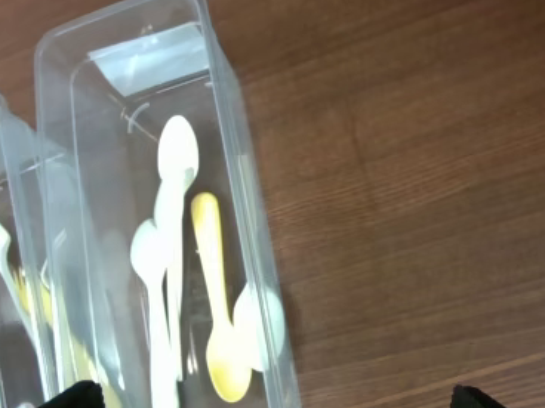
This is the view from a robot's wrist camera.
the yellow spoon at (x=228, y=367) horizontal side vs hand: left
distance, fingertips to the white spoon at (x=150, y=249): 0.312 m
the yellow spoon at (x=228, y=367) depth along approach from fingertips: 0.204 m
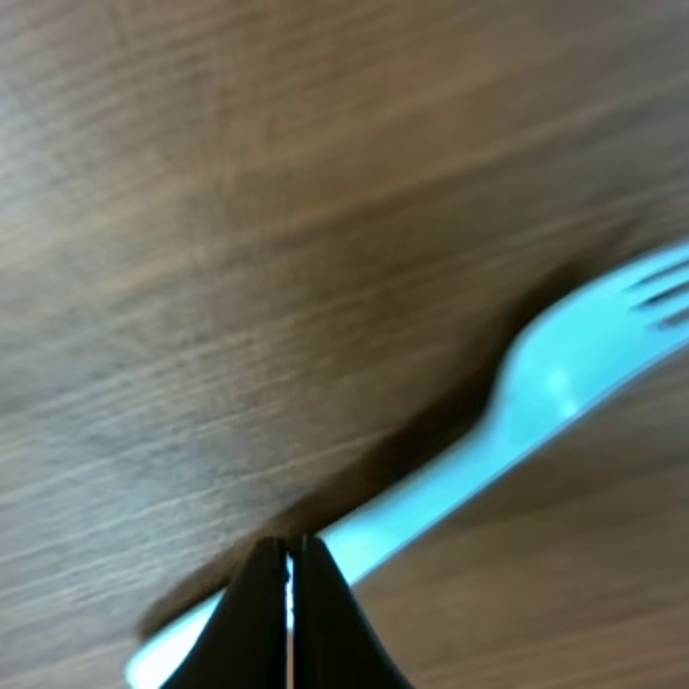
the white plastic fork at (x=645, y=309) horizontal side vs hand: right
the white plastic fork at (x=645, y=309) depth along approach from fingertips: 0.032 m
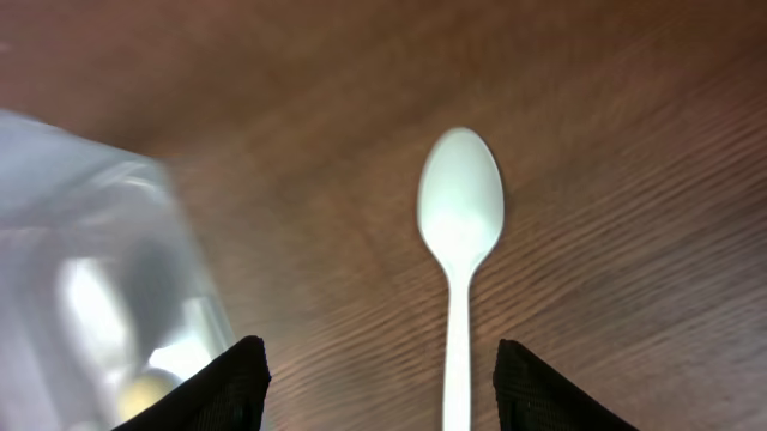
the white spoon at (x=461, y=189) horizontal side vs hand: right
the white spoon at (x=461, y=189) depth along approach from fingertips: 0.086 m
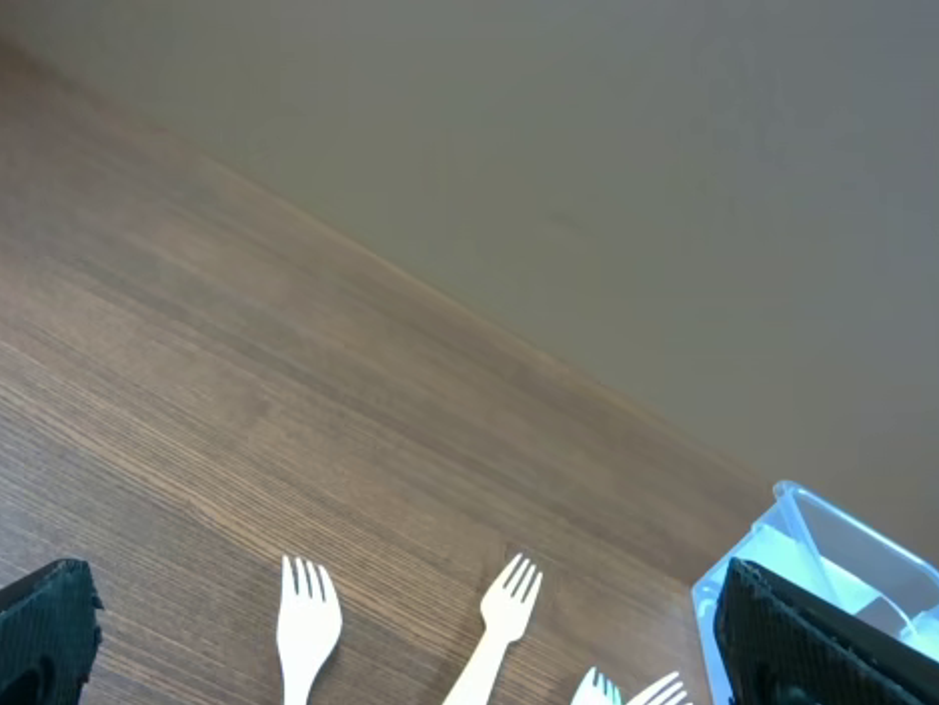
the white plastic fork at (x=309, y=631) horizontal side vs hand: left
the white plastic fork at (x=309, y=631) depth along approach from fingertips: 0.120 m
